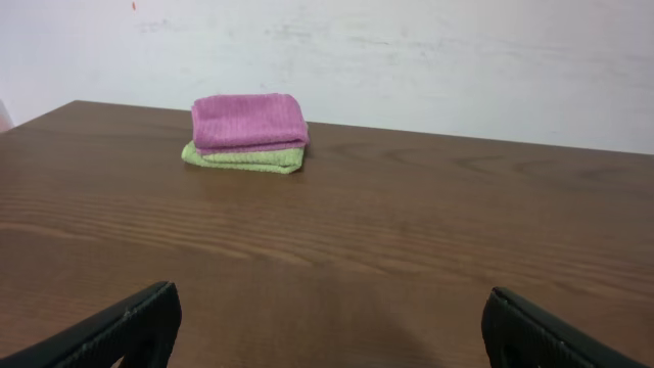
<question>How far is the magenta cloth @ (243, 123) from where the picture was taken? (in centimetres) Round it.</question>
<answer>~47cm</answer>
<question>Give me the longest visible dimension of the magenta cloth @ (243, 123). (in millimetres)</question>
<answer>~151mm</answer>
